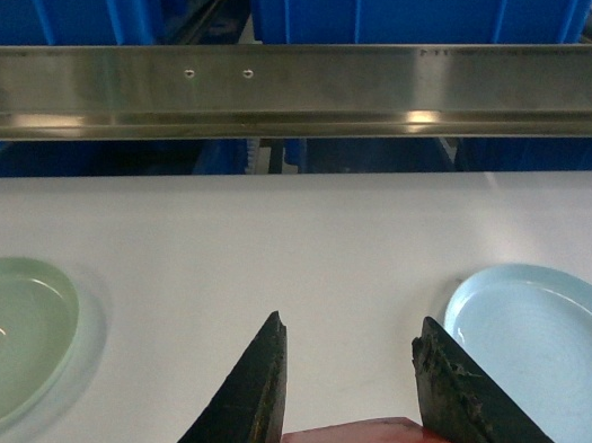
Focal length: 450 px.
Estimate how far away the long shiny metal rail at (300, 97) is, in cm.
44.0
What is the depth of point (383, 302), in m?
0.446
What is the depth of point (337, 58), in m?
0.409
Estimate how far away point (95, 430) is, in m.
0.350
